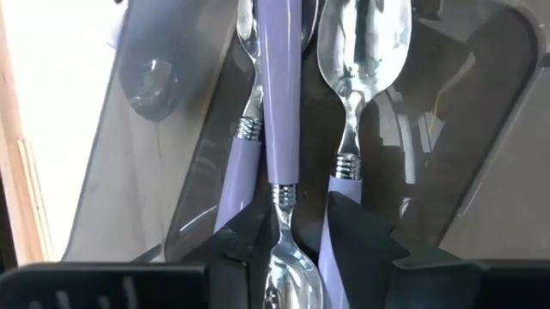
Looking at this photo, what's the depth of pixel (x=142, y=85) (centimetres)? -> The distance between the camera and pixel (x=142, y=85) comes out to 14.1 centimetres.
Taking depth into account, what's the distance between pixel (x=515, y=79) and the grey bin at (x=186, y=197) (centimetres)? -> The distance of pixel (x=515, y=79) from the grey bin at (x=186, y=197) is about 15.1 centimetres.
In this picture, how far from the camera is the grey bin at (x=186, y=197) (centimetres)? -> Measured from the camera, the grey bin at (x=186, y=197) is 14.3 centimetres away.
